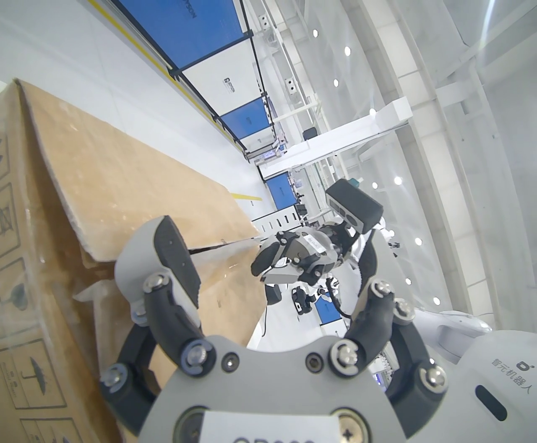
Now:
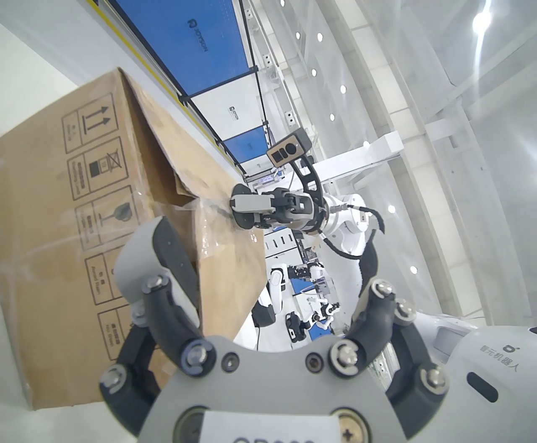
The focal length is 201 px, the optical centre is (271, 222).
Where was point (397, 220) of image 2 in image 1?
[404, 192]
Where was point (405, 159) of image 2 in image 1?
[414, 127]
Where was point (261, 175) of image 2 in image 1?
[262, 151]
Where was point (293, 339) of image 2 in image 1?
[299, 311]
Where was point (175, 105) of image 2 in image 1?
[166, 81]
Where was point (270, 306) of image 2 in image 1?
[276, 286]
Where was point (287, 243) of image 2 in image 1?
[291, 221]
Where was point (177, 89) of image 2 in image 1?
[167, 63]
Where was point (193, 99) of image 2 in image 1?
[184, 72]
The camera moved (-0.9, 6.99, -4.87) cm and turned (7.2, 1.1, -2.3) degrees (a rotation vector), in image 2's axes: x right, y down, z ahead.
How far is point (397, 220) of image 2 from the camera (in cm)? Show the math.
Match in image 1: (404, 192)
Lens distortion: small
With the camera's turn undone = (404, 192) rotated by (-7.2, -1.1, 2.3) degrees = (398, 223)
Disparity in y = 223 - 220 = 3 px, too small to triangulate
Depth ~ 541.5 cm
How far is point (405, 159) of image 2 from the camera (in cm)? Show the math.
Match in image 1: (414, 127)
Lens distortion: small
With the camera's turn undone = (414, 127) rotated by (-7.2, -1.1, 2.3) degrees = (405, 163)
Disparity in y = 163 - 159 = 4 px, too small to triangulate
Depth ~ 471.0 cm
